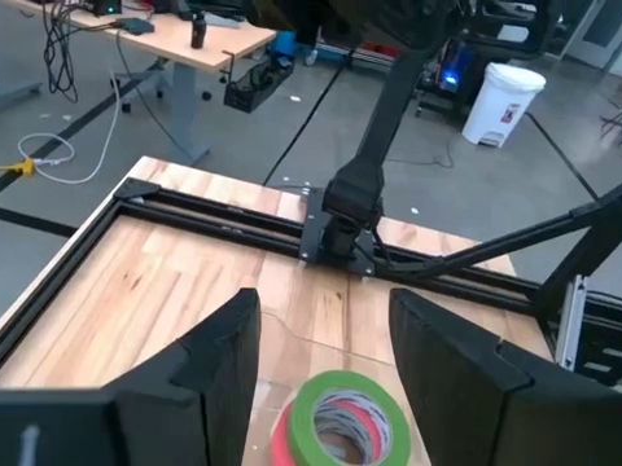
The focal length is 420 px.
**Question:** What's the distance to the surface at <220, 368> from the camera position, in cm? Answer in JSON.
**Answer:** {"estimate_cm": 7}

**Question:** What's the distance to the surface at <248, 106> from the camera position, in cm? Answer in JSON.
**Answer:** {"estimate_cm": 168}

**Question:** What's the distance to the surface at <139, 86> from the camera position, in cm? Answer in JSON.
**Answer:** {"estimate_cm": 289}

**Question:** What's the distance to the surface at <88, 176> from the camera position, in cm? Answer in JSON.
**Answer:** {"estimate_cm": 209}

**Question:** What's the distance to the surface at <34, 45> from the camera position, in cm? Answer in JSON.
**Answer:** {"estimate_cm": 298}

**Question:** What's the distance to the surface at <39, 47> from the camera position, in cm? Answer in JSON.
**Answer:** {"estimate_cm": 298}

